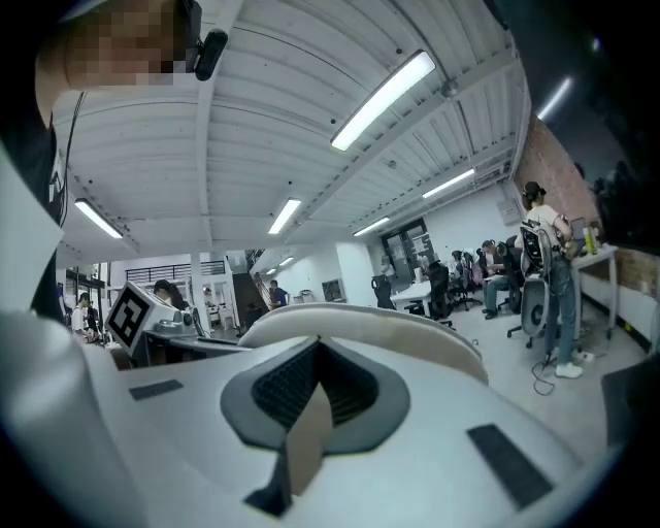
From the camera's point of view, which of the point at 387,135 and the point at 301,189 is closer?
the point at 387,135

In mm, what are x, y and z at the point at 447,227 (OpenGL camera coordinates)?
(3532, 1044, -3711)

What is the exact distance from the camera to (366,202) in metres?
3.475

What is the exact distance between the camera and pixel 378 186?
2.884m

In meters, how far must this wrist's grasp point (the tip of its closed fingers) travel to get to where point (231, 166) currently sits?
2.301

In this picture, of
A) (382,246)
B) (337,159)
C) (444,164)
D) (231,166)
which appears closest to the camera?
(231,166)

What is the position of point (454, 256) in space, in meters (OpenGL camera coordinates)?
(2.684, 0.157, -2.647)

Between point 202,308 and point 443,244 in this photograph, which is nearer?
point 202,308

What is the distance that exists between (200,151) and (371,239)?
4.778 metres

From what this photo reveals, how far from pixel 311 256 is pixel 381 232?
7.670 feet

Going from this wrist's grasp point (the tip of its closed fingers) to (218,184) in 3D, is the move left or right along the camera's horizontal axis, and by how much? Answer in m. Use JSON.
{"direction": "left", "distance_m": 1.469}

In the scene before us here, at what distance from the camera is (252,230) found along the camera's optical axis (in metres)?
3.470

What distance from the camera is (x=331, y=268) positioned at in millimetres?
4230

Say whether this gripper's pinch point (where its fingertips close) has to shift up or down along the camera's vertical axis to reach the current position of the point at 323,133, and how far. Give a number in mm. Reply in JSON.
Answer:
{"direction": "up", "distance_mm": 1580}

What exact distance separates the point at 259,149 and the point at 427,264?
11.647ft

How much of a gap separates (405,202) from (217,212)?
405.4 centimetres

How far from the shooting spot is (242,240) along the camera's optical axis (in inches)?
147.18

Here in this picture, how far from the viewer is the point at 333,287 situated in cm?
428.3

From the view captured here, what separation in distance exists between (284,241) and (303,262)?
108.2 centimetres

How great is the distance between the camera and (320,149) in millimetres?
1744

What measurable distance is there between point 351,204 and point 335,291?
7.531 ft

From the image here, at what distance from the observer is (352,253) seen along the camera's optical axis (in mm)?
4385

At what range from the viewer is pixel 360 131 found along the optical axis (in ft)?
3.870

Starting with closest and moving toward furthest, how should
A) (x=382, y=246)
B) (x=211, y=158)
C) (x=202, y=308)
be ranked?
(x=211, y=158)
(x=202, y=308)
(x=382, y=246)

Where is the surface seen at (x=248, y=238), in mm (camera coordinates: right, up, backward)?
(-1958, 657, -3813)

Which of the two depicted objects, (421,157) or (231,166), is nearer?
(231,166)

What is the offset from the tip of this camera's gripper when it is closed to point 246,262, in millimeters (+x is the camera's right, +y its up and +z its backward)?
(-2665, 105, -5052)
